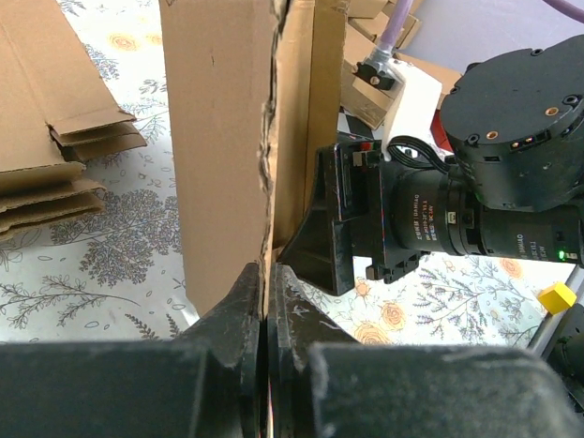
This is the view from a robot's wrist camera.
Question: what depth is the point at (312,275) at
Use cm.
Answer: Approximately 29.6 cm.

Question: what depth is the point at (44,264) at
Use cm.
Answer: Approximately 27.0 cm.

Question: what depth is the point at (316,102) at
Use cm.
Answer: Approximately 28.5 cm.

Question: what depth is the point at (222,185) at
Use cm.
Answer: Approximately 18.0 cm.

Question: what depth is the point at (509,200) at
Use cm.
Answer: Approximately 19.1 cm.

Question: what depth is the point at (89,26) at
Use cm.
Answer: Approximately 43.5 cm.

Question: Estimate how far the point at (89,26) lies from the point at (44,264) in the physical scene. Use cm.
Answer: Approximately 29.9 cm.

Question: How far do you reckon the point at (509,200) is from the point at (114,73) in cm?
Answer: Approximately 38.5 cm.

